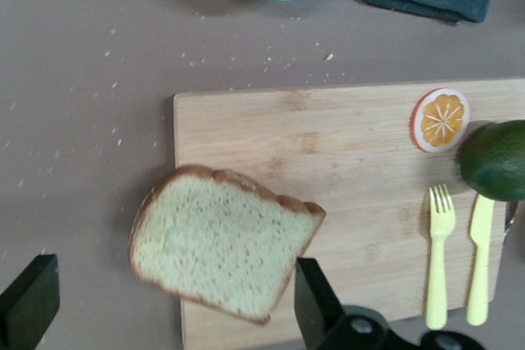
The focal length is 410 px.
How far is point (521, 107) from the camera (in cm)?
36.9
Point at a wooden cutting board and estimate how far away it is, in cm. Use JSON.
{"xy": [333, 146], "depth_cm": 34.0}
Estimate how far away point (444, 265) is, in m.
0.394
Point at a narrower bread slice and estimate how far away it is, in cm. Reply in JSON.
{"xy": [219, 240], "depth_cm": 31.7}
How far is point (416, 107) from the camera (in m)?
0.344
